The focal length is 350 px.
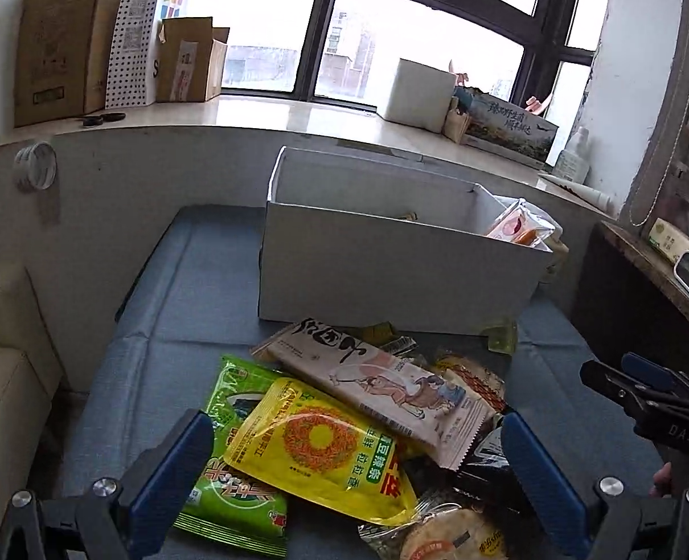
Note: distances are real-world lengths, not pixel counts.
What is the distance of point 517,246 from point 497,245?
2.4 centimetres

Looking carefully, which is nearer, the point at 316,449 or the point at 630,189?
the point at 316,449

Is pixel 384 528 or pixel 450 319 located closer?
pixel 384 528

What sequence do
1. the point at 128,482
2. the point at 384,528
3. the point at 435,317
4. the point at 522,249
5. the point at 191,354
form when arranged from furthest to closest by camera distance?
1. the point at 435,317
2. the point at 522,249
3. the point at 191,354
4. the point at 384,528
5. the point at 128,482

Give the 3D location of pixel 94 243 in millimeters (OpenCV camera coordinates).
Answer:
(-455, -77, 518)

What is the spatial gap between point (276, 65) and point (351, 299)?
899 mm

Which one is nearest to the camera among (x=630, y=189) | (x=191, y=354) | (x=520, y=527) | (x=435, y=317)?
(x=520, y=527)

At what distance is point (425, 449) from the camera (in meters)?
0.201

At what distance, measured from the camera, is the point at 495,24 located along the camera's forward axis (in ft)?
2.734

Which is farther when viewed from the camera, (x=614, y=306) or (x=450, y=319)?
(x=614, y=306)

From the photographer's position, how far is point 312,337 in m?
0.284

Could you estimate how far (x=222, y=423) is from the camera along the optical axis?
21.2 cm

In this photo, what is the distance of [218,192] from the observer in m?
0.521

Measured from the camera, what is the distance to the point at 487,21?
83.3 centimetres

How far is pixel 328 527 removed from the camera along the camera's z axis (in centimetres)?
17.9

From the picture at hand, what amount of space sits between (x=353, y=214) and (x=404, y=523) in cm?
22.4

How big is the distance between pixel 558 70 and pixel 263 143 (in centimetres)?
104.8

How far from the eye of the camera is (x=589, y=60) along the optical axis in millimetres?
712

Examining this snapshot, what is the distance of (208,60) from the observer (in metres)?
0.642

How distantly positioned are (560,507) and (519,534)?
19.3cm

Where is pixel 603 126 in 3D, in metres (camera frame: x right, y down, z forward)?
(0.677, -0.432, 0.679)

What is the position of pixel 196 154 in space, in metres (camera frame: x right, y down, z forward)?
(-0.227, -0.195, 0.479)

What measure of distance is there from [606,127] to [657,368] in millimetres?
797
